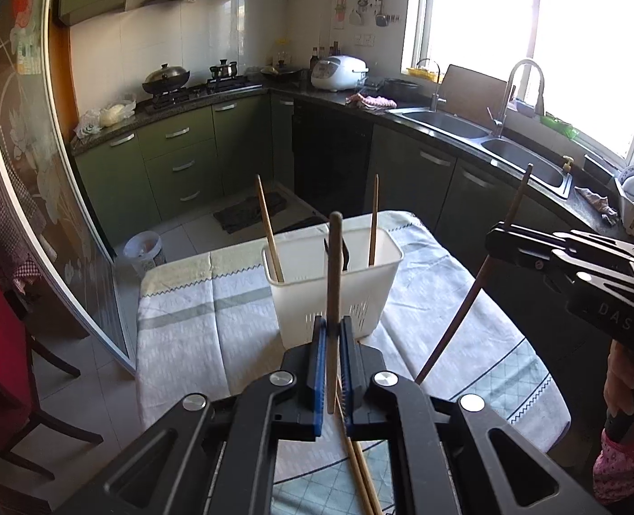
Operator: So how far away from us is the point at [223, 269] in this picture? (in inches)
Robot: About 19 inches.
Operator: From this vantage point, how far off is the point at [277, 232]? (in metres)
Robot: About 1.71 metres.
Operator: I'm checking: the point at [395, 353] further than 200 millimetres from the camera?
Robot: Yep.
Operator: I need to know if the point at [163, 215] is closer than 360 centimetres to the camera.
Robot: Yep.
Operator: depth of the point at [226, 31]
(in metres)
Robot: About 1.50 metres.
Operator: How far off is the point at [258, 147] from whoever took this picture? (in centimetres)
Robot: About 179 centimetres.
